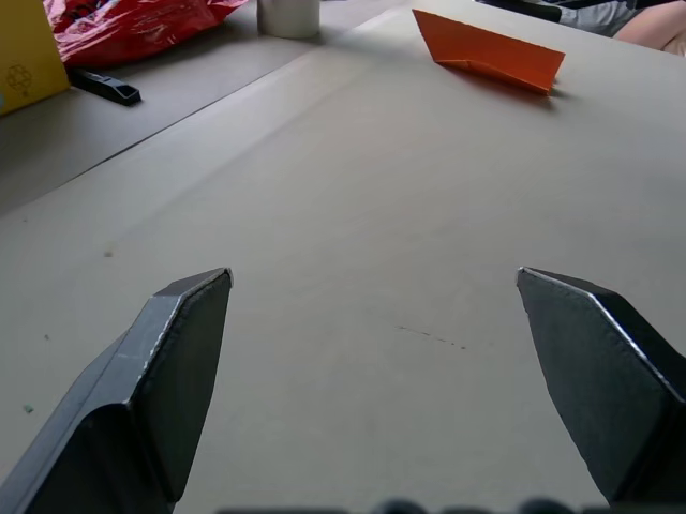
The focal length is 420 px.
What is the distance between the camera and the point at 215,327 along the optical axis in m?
0.09

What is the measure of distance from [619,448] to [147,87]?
14.55 inches

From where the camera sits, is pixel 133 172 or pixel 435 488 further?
pixel 133 172

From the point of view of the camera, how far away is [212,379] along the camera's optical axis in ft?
0.29

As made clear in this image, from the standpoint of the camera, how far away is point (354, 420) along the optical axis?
0.16m

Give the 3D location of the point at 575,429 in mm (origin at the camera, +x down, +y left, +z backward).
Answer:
(33, -43, -78)

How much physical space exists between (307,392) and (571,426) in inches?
4.11

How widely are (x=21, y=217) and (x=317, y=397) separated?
0.18m

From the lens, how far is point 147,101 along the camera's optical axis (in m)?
0.31

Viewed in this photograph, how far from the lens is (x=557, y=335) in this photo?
0.283 ft

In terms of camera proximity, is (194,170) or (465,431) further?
(194,170)

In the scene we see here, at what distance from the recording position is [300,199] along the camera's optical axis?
0.25 meters

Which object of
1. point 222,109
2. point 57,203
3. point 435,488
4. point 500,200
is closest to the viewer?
point 435,488

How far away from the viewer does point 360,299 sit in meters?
0.20

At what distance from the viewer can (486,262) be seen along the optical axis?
0.22 m

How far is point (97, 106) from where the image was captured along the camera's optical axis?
1.000 feet

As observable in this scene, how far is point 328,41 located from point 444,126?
19.5cm

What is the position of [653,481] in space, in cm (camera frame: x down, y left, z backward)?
(3.3, -4.6, -6.1)

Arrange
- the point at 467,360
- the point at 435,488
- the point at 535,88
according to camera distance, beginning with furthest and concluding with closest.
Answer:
the point at 535,88 → the point at 467,360 → the point at 435,488

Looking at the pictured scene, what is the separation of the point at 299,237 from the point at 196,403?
154 millimetres

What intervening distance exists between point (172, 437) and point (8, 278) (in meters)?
0.18

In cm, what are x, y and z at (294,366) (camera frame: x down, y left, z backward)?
(4.5, 2.0, -17.1)

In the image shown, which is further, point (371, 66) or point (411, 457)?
point (371, 66)
